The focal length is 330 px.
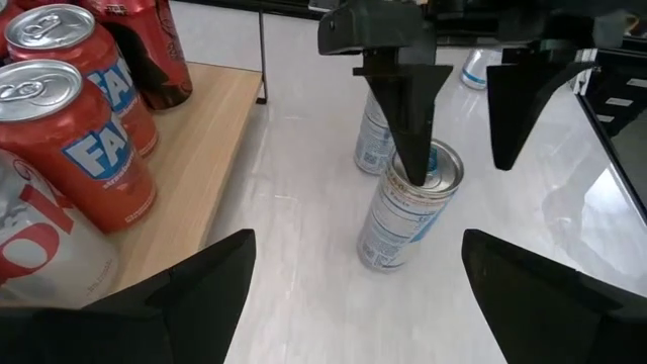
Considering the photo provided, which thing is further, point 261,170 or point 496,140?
point 261,170

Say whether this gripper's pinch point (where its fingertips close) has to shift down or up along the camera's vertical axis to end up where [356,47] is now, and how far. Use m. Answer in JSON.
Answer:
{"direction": "up", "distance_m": 0.079}

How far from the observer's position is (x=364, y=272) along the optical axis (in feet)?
1.023

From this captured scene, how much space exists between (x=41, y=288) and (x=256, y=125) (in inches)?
10.74

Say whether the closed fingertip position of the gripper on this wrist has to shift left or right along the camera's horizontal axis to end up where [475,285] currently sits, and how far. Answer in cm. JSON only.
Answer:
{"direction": "right", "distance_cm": 3.5}

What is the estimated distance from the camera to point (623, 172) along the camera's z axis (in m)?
0.420

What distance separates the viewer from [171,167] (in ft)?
1.004

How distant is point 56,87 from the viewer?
0.186m

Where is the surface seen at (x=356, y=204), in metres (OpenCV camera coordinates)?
(0.032, 0.021, 0.355)

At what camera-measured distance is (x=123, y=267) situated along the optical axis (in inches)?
9.71

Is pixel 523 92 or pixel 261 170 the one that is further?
pixel 261 170

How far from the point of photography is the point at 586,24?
0.620 feet

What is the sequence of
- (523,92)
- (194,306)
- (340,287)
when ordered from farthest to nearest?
(340,287)
(523,92)
(194,306)

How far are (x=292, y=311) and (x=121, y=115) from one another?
21.5 cm

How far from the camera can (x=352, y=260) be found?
1.042 ft

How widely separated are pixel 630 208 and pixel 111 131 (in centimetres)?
53.5

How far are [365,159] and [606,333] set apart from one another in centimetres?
31.3

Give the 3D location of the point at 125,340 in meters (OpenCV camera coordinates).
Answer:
(-0.031, 0.024, 0.050)

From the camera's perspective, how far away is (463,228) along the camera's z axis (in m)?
0.349

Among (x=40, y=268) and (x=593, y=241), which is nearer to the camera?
(x=40, y=268)

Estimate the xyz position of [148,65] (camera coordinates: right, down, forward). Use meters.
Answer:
(-0.163, -0.110, 0.296)

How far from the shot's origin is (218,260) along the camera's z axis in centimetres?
8.1

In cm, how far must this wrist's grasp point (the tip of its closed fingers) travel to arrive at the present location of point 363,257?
21.3

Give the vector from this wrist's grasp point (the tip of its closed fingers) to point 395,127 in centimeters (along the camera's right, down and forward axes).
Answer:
(3.0, -5.3, 8.1)

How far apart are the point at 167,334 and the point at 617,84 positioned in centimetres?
80.5

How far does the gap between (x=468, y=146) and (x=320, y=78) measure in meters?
0.225

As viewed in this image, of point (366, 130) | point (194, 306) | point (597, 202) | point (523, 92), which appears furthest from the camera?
point (597, 202)
